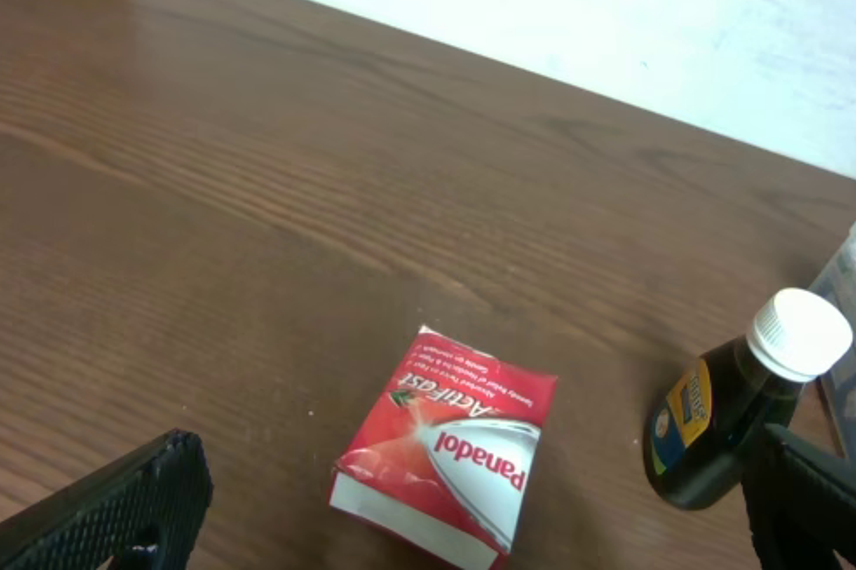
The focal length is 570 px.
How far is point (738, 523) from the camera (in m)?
0.263
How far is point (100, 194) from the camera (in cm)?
33.3
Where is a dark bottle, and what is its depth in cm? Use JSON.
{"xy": [734, 394], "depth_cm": 22.3}
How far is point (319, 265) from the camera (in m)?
0.328
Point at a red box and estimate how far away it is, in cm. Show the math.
Location: (433, 466)
Opposite edges: (366, 418), (527, 479)
Size in the image = √((527 − 366)² + (479 − 418)²) = 172 px
Actual size ≈ 6.8 cm
Distance = focal length × actual size ÷ size in the image = 570 × 6.8 ÷ 172 = 22.5 cm
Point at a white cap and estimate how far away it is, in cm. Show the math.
Location: (801, 335)
Opposite edges: (767, 303), (831, 367)
Size in the image = √((831 − 767)² + (367 − 303)²) = 91 px
Actual size ≈ 3.1 cm
Distance = focal length × actual size ÷ size in the image = 570 × 3.1 ÷ 91 = 19.4 cm
